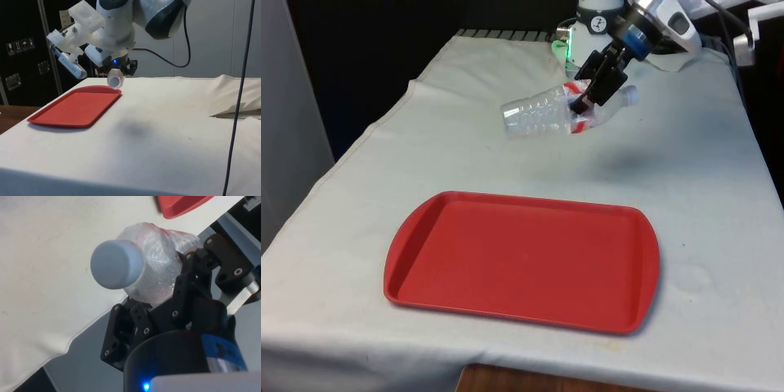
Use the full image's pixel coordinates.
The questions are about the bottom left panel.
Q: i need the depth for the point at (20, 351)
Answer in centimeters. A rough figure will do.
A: about 59 cm
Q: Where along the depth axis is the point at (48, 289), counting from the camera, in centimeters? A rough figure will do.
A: about 46 cm
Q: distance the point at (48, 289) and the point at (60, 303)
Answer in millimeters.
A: about 73 mm
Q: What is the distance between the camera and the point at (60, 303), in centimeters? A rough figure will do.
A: about 52 cm
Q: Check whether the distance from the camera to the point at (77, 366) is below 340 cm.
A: yes
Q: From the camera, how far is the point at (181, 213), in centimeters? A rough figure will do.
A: about 49 cm
